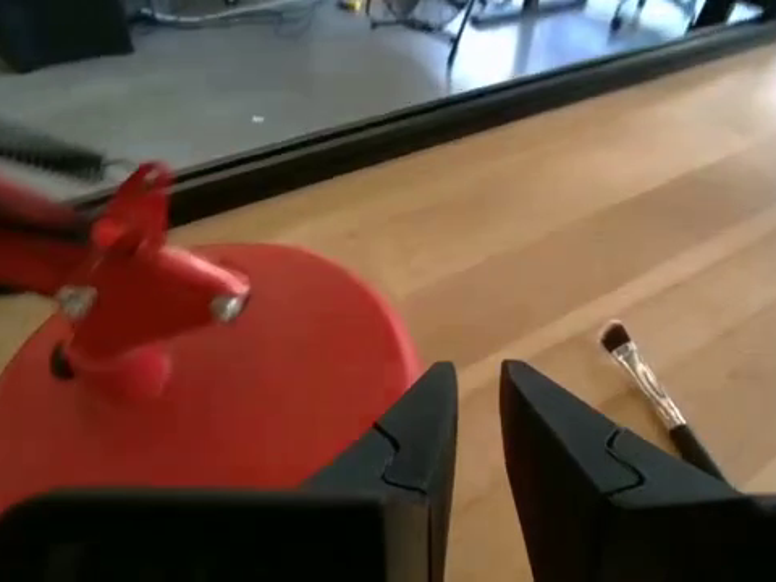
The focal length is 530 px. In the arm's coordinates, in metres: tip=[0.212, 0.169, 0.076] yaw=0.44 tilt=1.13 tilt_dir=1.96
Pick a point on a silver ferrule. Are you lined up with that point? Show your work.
Silver ferrule: pixel (628, 356)
Where the gripper would land if lowered straight down: (418, 545)
Gap right in the picture ≈ 0.092 m
Gap up in the picture ≈ 0.080 m
Picture right, in the arm's axes = (cos(yaw), sin(yaw)) = (cos(0.44), sin(0.44)) = (0.905, 0.426)
Picture up, in the arm's axes = (-sin(yaw), cos(yaw)) = (-0.426, 0.905)
Move = gap right × picture right + gap up × picture up = 0.092 × (0.905, 0.426) + 0.080 × (-0.426, 0.905) = (0.049, 0.112) m
Target = tip + move = (0.212, 0.169) + (0.049, 0.112) = (0.261, 0.281) m
Length of the move = √(0.049² + 0.112²) = 0.122 m
Lined up (within 0.02 m)? 0.122 ≥ 0.02, so no
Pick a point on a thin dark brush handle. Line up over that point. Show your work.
Thin dark brush handle: pixel (681, 435)
Where the gripper would land if lowered straight down: (418, 545)
Gap right in the picture ≈ 0.103 m
Gap up in the picture ≈ 0.042 m
Picture right, in the arm's axes = (cos(yaw), sin(yaw)) = (cos(0.44), sin(0.44)) = (0.905, 0.426)
Picture up, in the arm's axes = (-sin(yaw), cos(yaw)) = (-0.426, 0.905)
Move = gap right × picture right + gap up × picture up = 0.103 × (0.905, 0.426) + 0.042 × (-0.426, 0.905) = (0.075, 0.082) m
Target = tip + move = (0.212, 0.169) + (0.075, 0.082) = (0.287, 0.251) m
Length of the move = √(0.075² + 0.082²) = 0.111 m
Already lined up (within 0.02 m)? 0.111 ≥ 0.02, so no
